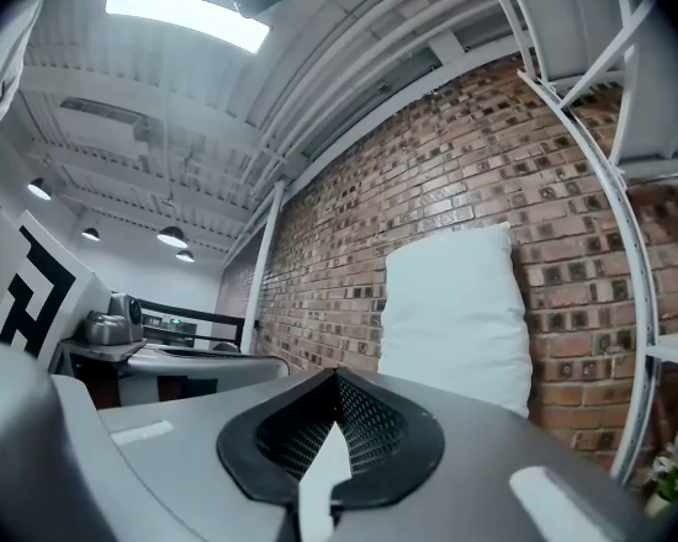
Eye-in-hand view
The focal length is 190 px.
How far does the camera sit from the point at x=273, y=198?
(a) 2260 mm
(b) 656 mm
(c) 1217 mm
(a)
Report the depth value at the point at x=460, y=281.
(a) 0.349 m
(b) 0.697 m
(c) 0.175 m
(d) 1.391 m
(a)
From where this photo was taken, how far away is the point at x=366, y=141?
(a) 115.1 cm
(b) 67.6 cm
(a)
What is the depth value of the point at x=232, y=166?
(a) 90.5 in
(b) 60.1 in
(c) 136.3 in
(a)
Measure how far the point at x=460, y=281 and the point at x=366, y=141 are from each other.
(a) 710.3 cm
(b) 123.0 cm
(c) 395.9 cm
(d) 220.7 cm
(b)
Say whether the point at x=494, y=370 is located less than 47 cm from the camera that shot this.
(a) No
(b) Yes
(b)
